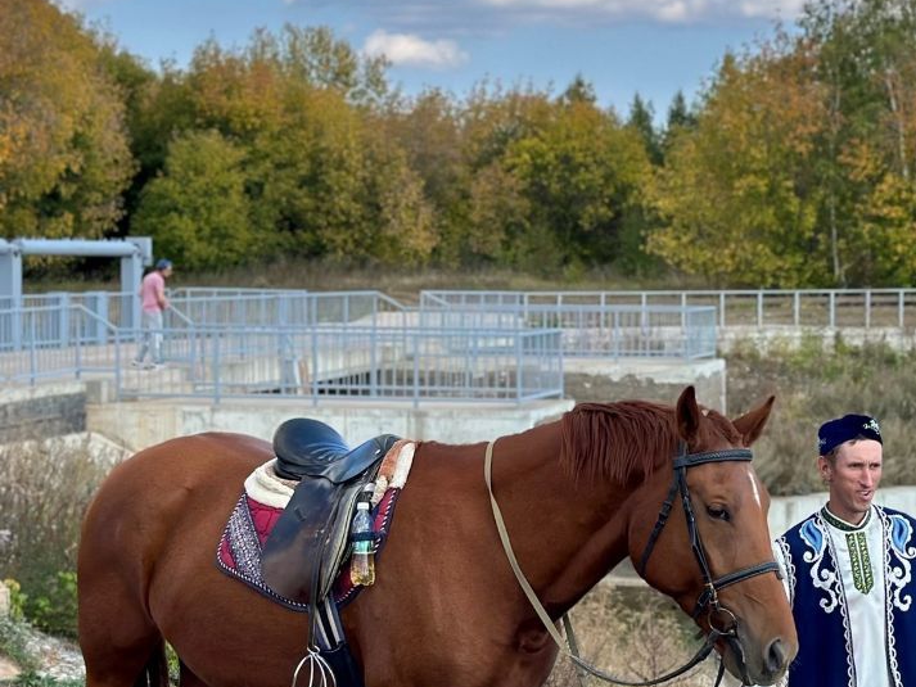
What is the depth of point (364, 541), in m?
4.840
